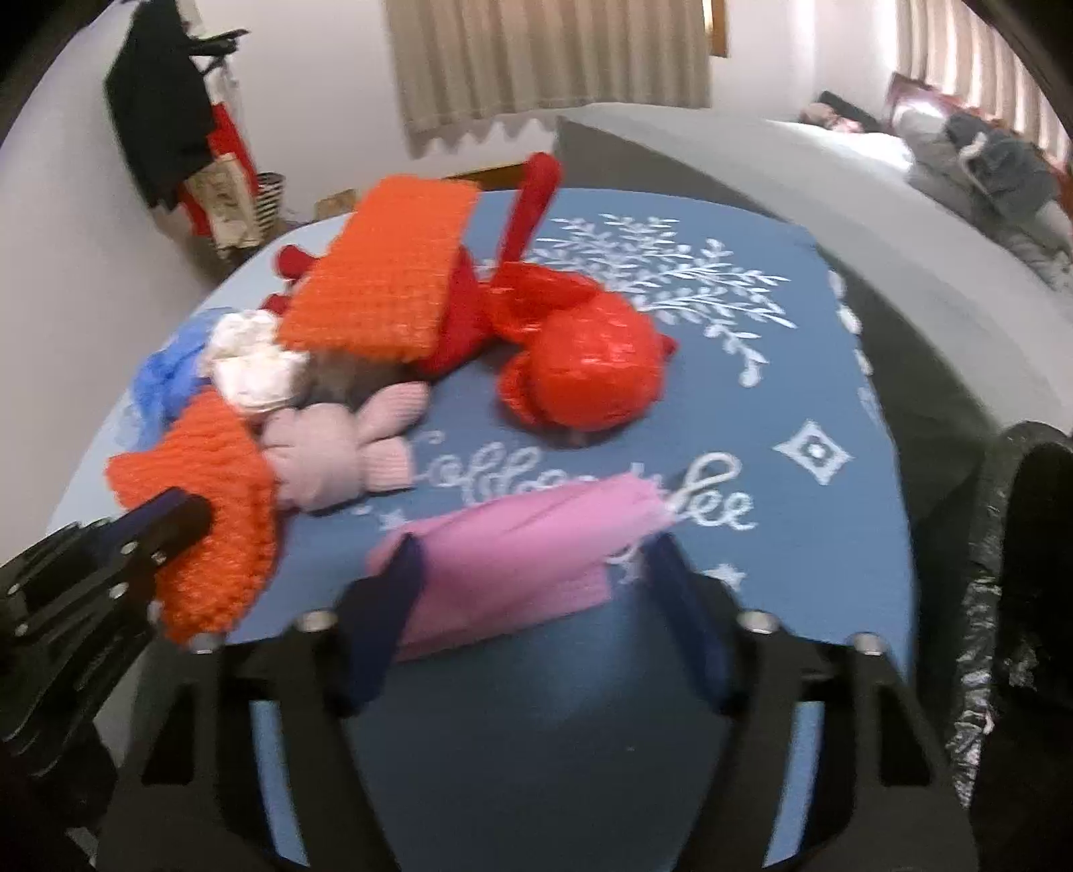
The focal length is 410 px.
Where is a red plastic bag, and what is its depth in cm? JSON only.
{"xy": [584, 369], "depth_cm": 12.8}
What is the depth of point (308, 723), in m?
0.043
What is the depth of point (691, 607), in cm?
7.9
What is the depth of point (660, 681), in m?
0.097
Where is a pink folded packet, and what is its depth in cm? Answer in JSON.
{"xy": [530, 557], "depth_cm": 10.9}
